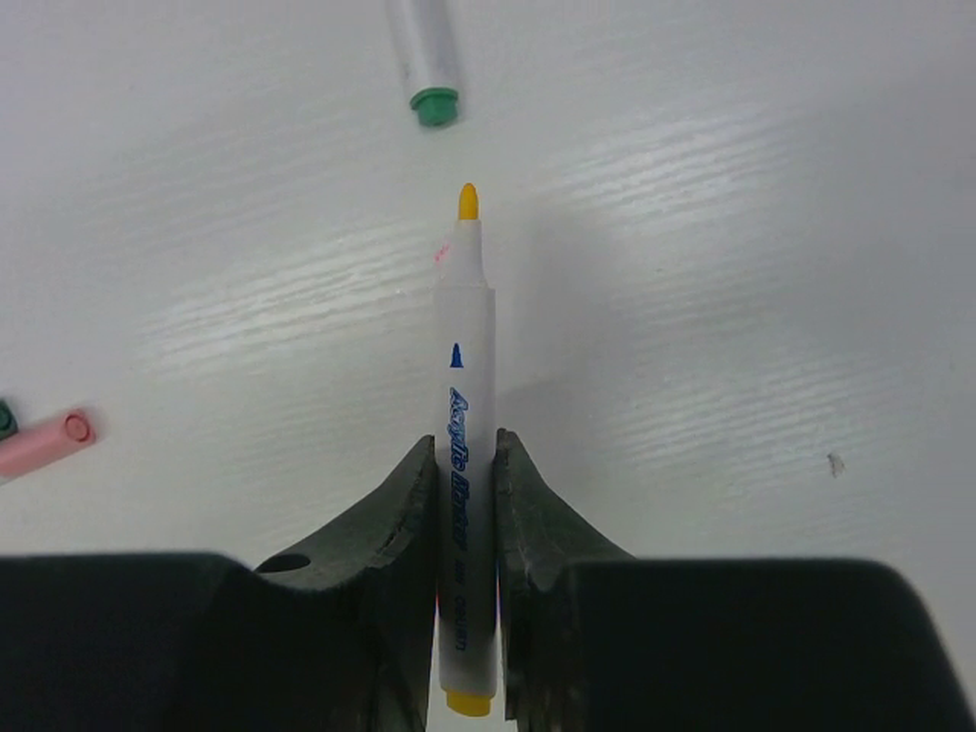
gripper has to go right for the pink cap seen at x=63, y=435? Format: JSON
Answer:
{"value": false}
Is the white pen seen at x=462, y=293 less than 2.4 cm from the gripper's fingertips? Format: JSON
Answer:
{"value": false}
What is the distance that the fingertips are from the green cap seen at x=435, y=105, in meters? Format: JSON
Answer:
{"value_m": 0.088}
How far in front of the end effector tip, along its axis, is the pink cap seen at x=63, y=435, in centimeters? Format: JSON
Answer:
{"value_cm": 2.1}
